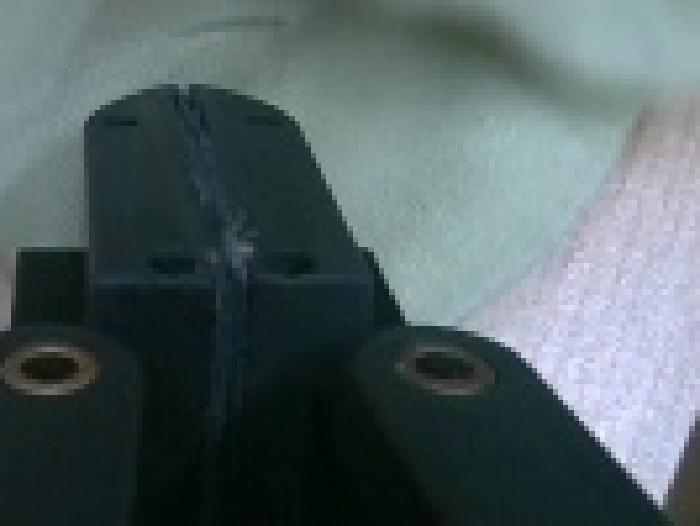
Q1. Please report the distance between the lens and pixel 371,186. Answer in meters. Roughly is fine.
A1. 0.11 m.

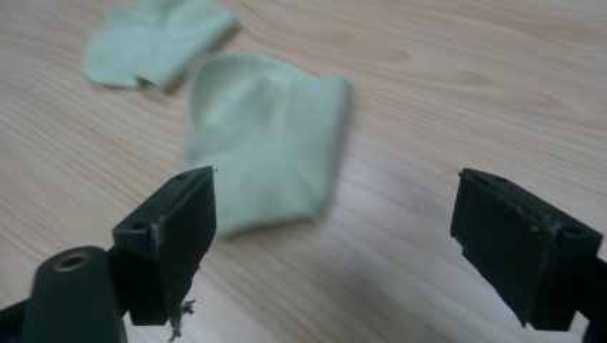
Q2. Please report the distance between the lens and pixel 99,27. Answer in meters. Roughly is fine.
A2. 0.25 m.

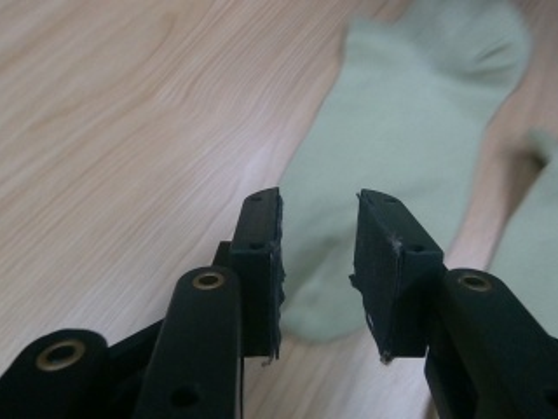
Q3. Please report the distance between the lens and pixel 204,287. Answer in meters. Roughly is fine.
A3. 0.07 m.

